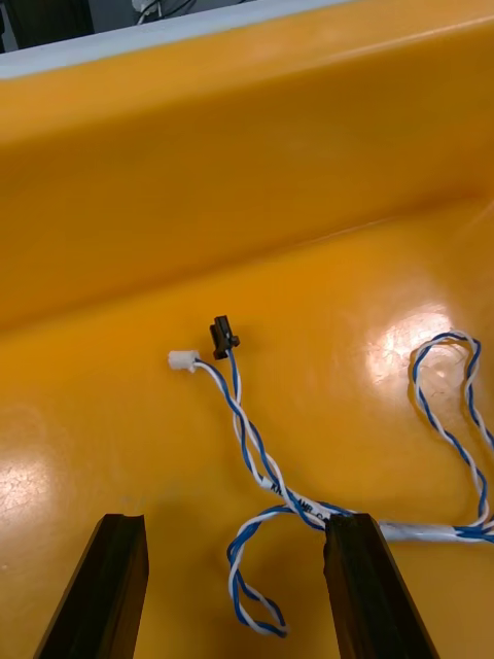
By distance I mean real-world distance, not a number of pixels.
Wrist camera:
- I'm wondering how far point column 369, row 322 is from point column 224, row 459. Reply in plain English.
- Between point column 224, row 459 and point column 369, row 322, the distance is 6.4 centimetres.
- How much distance lies between point column 197, row 385 and point column 207, row 138, point to point? Reply in plain English.
- The straight-line distance between point column 197, row 385 and point column 207, row 138 is 7.0 centimetres.
- Which is nearer to us in this shot, point column 30, row 423 or point column 428, row 96? Reply in plain English.
- Of point column 30, row 423 and point column 428, row 96, the shallower in depth is point column 428, row 96.
